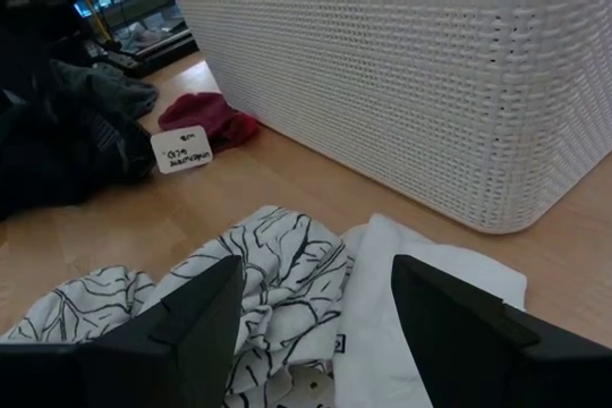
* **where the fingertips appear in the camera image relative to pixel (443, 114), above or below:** below
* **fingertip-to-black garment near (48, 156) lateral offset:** left: 9.6 in
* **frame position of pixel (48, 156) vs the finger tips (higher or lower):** higher
